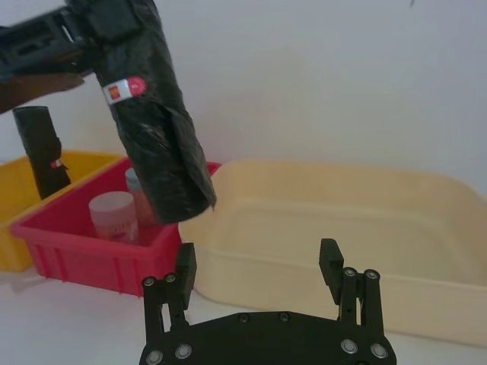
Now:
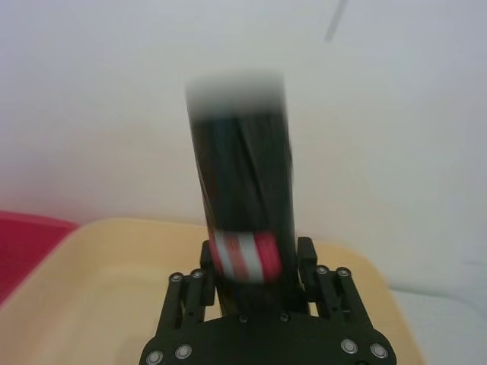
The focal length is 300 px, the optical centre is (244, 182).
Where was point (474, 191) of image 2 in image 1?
out of view
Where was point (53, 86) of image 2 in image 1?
hidden
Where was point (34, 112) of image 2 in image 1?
hidden
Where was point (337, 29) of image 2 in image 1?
out of view
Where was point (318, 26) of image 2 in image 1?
out of view
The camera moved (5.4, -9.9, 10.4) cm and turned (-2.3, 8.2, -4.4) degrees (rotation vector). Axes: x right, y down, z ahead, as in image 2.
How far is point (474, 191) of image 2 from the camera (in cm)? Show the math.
Match in image 1: out of view, so can't triangulate
Depth ≈ 35.2 cm
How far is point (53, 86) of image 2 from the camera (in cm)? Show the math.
Match in image 1: hidden, so can't triangulate
Depth ≈ 37.7 cm
